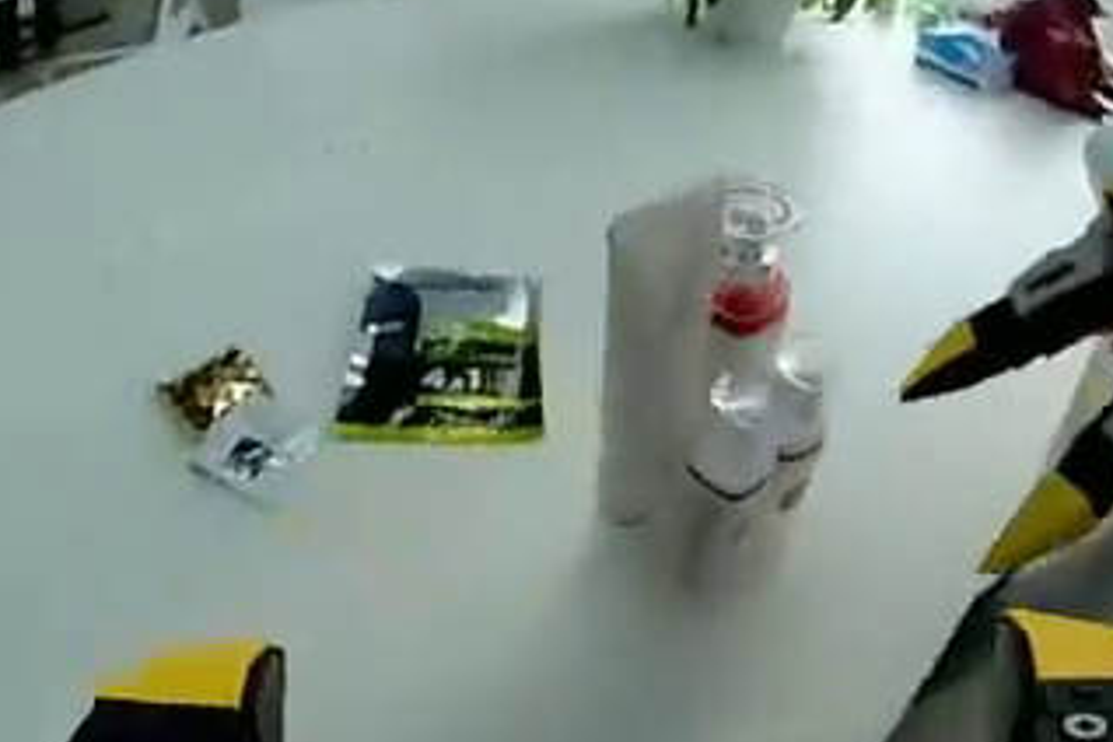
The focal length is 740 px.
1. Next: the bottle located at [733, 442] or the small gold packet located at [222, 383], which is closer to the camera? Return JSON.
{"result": "bottle"}
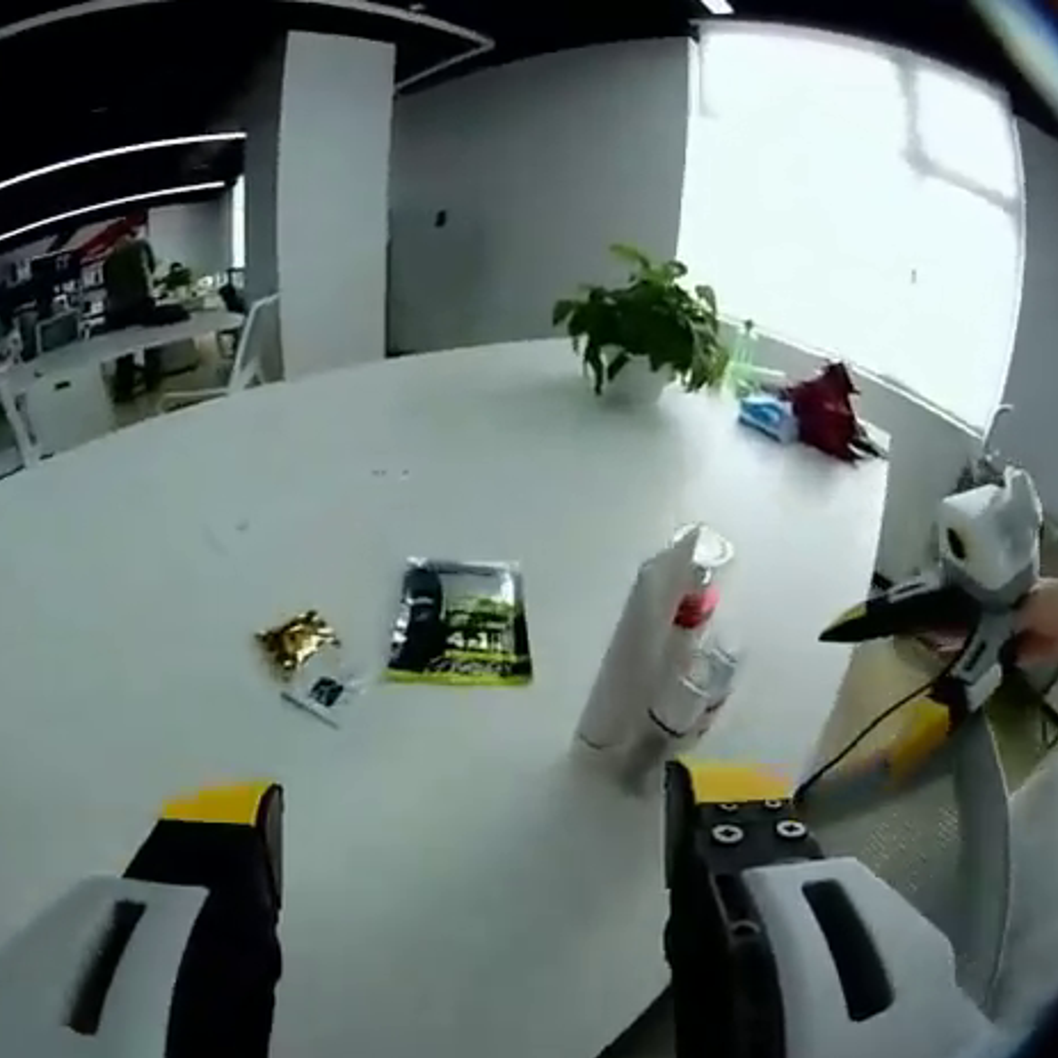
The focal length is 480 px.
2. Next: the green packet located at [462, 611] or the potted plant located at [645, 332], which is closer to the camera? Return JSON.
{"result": "green packet"}
